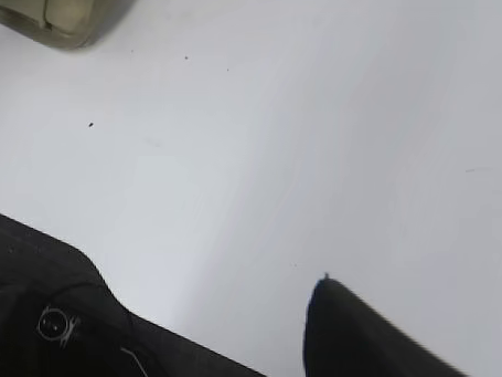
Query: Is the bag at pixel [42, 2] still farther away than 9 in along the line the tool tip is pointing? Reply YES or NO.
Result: YES.
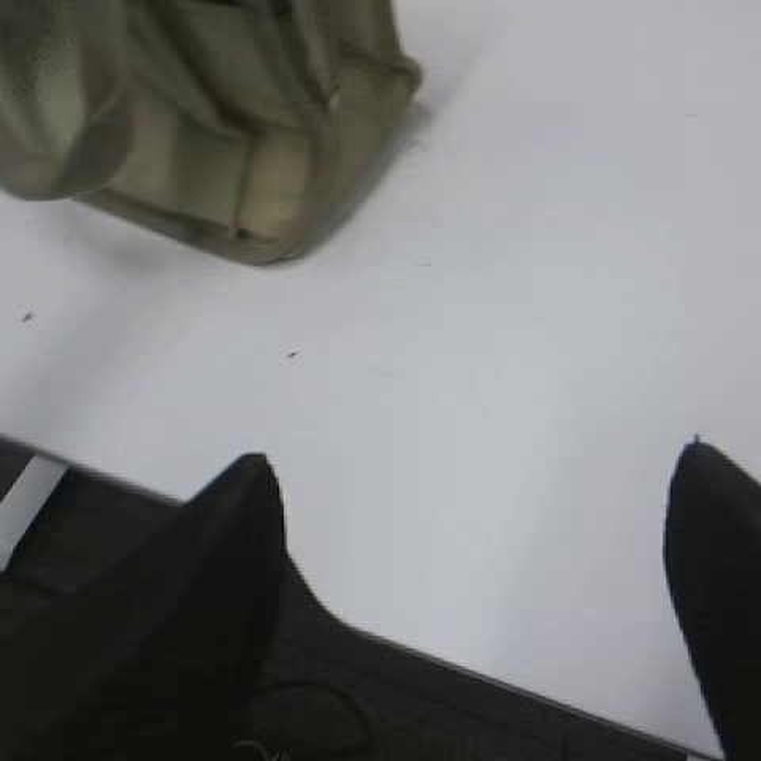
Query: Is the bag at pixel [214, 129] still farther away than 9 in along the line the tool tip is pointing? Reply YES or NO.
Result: YES.
